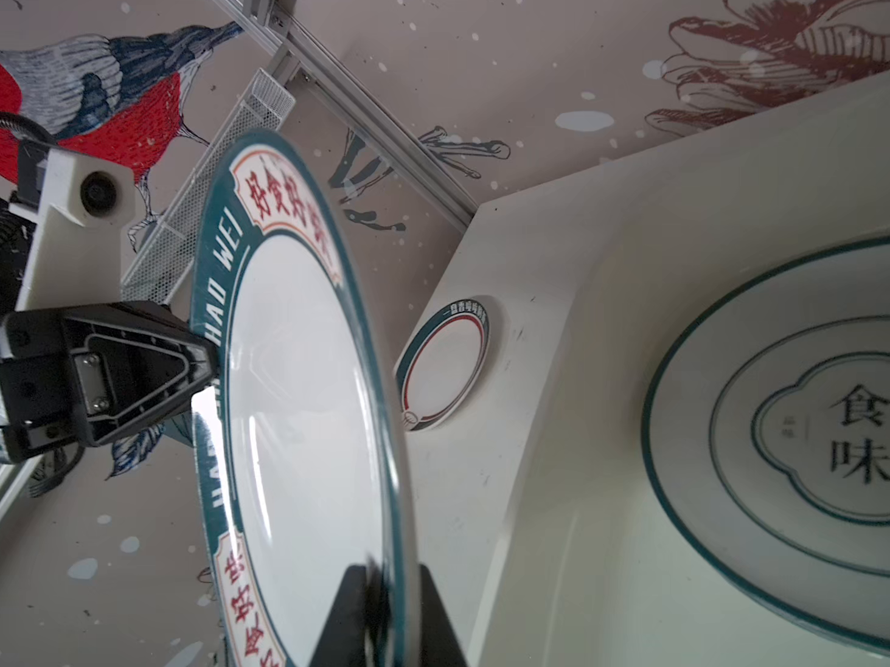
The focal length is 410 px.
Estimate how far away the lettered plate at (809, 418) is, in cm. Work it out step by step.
True span: about 17.7 cm
Edge pixels: (807, 256), (807, 627)
Span in pixels = 627 - 256 = 371 px
Depth = focal length * true span / span in pixels = 410 * 17.7 / 371 = 19.6 cm
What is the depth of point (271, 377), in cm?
16.4
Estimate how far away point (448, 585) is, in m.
0.36
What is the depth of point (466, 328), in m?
0.52
